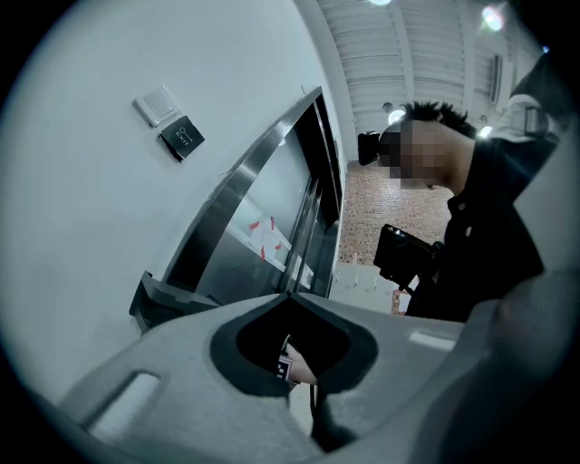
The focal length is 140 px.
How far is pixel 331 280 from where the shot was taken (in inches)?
77.89

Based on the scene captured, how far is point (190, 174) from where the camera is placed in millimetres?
287

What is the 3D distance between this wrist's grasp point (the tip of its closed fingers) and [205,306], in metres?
0.201

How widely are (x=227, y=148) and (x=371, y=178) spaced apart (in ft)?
14.107

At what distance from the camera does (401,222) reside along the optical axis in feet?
8.194

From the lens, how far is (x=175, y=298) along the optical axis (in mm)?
157

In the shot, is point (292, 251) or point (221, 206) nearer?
point (221, 206)

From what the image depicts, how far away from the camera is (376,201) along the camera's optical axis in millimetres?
3037

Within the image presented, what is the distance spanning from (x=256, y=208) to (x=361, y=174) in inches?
164.36

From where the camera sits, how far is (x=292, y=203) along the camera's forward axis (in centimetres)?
122.2

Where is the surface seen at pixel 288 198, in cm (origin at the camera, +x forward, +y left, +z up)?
(115.8, 1.7, 27.0)

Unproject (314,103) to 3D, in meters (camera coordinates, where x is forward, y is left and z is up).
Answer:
(1.024, -0.223, 1.212)

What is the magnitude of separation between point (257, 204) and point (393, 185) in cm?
395.4

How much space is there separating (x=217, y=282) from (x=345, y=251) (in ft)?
8.287

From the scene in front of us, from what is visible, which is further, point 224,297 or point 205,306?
point 224,297

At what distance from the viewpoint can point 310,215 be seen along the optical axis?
1578 mm

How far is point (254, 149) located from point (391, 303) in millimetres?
2283

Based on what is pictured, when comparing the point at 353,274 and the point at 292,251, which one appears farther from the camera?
the point at 353,274

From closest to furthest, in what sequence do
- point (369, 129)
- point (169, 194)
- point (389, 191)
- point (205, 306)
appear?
point (205, 306) < point (169, 194) < point (389, 191) < point (369, 129)

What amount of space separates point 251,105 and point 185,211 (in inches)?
19.69

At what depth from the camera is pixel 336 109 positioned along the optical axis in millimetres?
3043

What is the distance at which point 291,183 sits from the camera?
119.3 cm

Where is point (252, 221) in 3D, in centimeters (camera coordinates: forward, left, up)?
(76.9, 22.0, 5.0)

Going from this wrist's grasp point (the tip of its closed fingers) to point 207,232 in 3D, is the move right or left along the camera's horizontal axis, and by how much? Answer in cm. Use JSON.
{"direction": "left", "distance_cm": 20.9}

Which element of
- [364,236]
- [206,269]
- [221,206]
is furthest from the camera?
[364,236]

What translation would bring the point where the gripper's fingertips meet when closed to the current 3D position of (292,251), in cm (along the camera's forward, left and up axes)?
(108.7, -0.6, -13.5)

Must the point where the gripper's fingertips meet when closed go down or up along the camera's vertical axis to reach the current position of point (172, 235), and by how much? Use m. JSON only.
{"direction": "up", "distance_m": 0.042}
